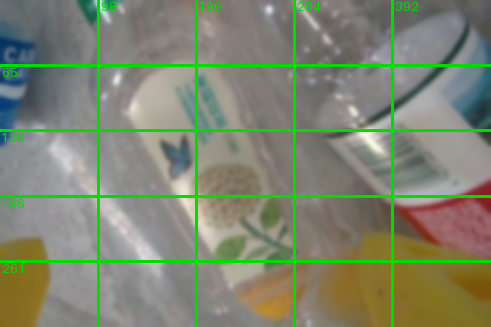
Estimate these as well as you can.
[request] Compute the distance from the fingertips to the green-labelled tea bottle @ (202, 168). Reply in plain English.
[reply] Measured at the fingertips, my distance to the green-labelled tea bottle @ (202, 168) is 3 centimeters.
